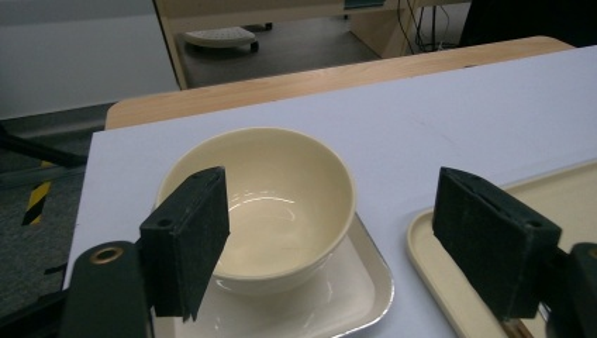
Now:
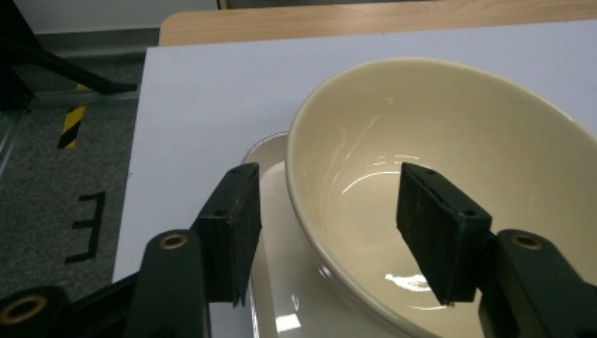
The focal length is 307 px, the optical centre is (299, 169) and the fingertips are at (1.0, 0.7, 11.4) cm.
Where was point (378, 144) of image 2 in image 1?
[243, 181]
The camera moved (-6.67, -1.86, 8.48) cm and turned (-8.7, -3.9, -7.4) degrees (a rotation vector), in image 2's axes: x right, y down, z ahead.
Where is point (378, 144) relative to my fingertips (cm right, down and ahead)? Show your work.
In image 1: (243, 181)
Lens distortion: small
Without the rotation = (243, 181) rotated by (8.7, 3.9, 7.4) degrees = (266, 128)
Disparity in x = 266 − 378 = -112 px
Pixels from centre = 266 − 299 = -33 px
Depth = (focal length × move right − pixels from centre × move ahead) / disparity = (307 × (-6.67) − (-33) × 8.48) / (-112) = (-2047.69 − (-279.84)) / (-112) = -1767.85 / (-112) = 15.8 cm
Right of the camera = (x − centre x) × depth / focal length = (378 − 299) × 15.8 / 307 = 4.1 cm
Down from the camera = (y − centre y) × depth / focal length = (144 − 169) × 15.8 / 307 = -1.3 cm
Offset = (right, down, depth) − fingertips = (4.1, -1.3, 15.8) − (1.0, 0.7, 11.4) = (3.1, -2.0, 4.4) cm
Would the fingertips close on that exact spot? no
